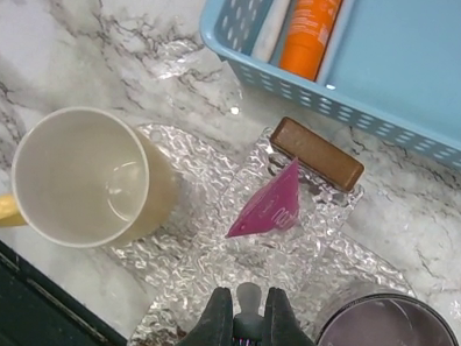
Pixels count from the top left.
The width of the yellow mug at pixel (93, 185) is 10.2 centimetres.
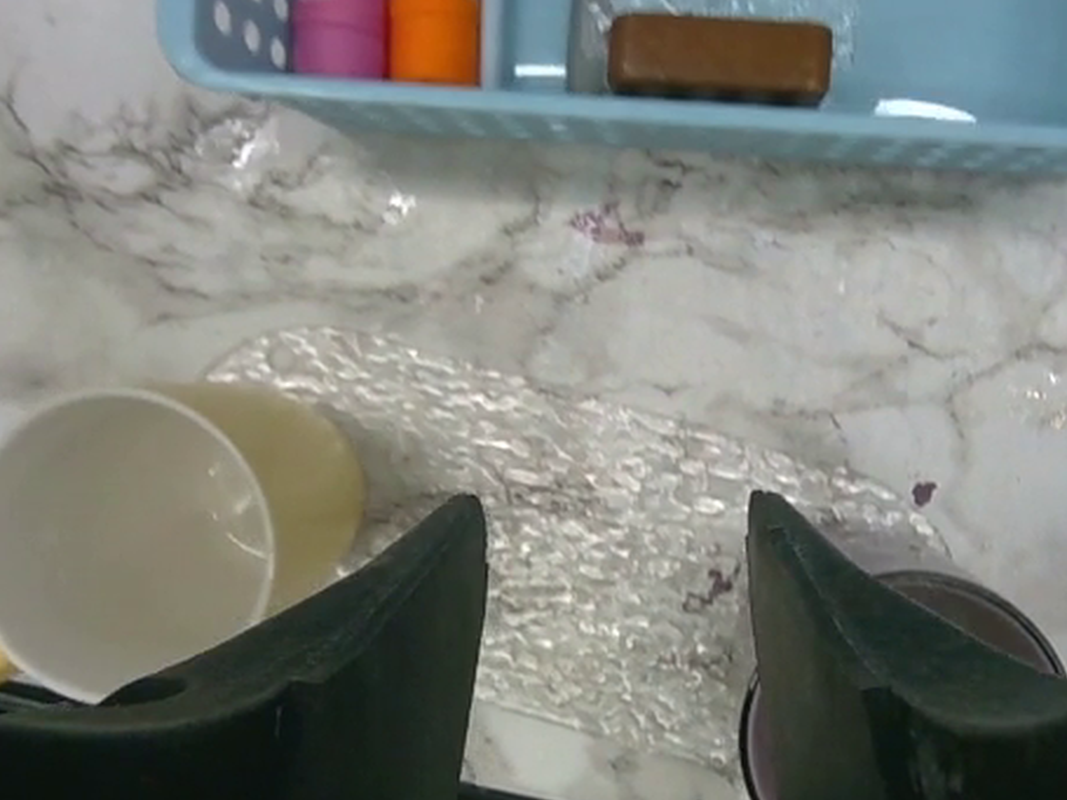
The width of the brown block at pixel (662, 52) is 2.0 centimetres.
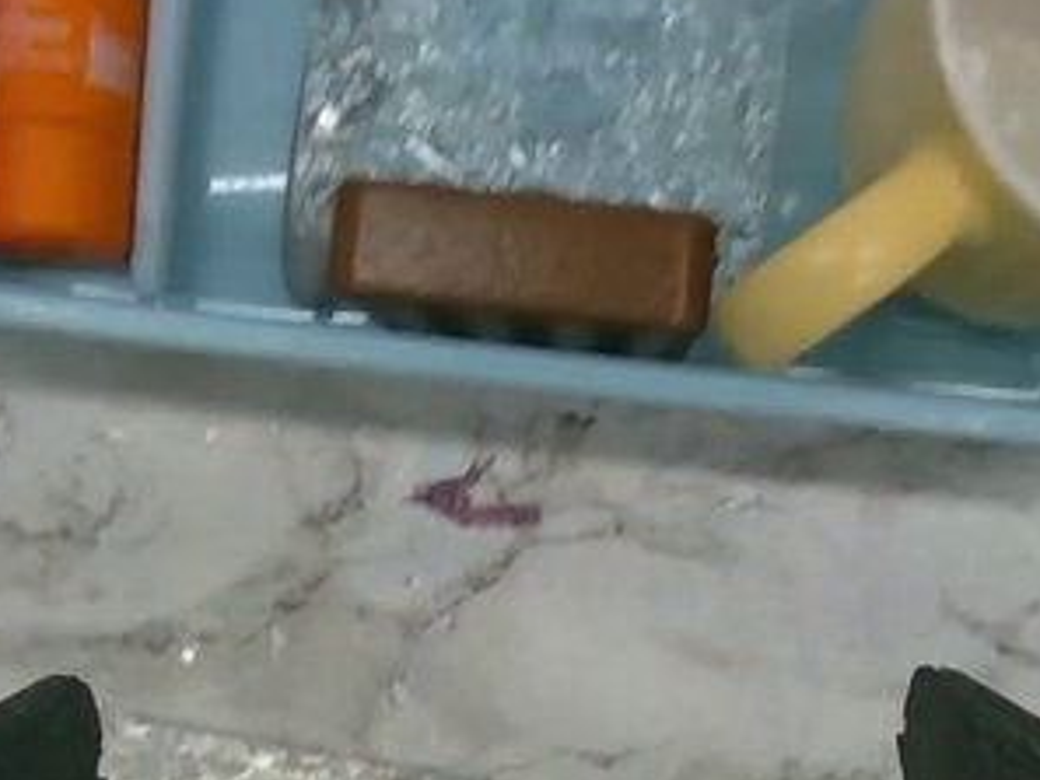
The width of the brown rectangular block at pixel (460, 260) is 2.2 centimetres.
